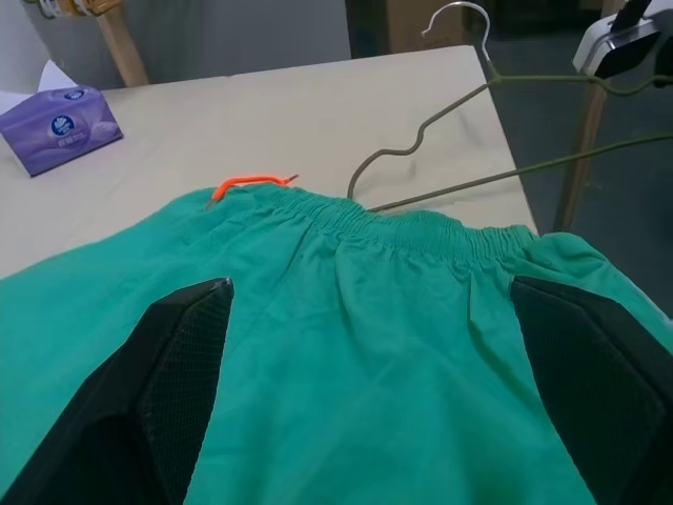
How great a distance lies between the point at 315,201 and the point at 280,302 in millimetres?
86

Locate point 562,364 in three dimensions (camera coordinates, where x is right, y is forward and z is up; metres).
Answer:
(0.045, 0.082, -0.022)

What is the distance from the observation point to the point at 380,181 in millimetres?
327

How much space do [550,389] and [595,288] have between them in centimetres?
12.2

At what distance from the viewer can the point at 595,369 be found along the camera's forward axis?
0.071 meters

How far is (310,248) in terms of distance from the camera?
24.5 centimetres

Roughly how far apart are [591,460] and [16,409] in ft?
0.758

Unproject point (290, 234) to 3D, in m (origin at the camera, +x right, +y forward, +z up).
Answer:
(-0.028, 0.258, 0.012)

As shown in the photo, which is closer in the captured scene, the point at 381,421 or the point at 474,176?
the point at 381,421

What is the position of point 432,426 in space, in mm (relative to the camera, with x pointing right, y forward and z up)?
(36, 154, -65)

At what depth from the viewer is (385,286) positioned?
0.216 metres

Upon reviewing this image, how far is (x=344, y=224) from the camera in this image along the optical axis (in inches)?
10.15

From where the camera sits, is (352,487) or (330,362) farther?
(330,362)

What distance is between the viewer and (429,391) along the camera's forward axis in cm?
16.5

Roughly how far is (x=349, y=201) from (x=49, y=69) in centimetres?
47.7

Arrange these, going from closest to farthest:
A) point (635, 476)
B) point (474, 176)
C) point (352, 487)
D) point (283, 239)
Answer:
point (635, 476), point (352, 487), point (283, 239), point (474, 176)

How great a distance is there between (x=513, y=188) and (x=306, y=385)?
208 millimetres

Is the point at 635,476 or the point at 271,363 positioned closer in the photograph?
the point at 635,476

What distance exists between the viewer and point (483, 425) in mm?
150

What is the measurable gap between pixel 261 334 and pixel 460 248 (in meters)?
0.114

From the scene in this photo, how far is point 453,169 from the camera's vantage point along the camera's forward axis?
326 mm

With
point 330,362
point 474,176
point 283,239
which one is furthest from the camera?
point 474,176

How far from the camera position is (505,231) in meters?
0.228
